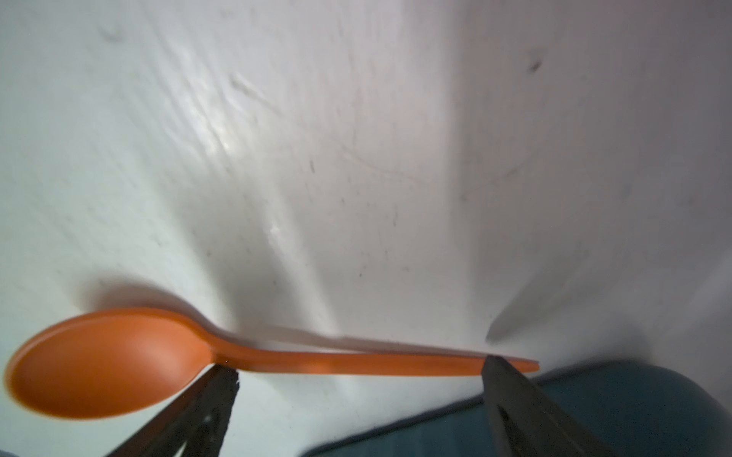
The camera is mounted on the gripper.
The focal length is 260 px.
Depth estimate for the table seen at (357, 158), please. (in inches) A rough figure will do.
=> About 2 in from the camera.
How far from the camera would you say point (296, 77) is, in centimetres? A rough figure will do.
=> Approximately 5 cm.
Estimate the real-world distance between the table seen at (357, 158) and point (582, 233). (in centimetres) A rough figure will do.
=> roughly 7 cm
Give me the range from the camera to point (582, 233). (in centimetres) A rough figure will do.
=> About 7 cm from the camera.
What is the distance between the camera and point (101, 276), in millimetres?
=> Close to 73 mm.
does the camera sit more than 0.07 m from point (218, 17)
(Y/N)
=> N
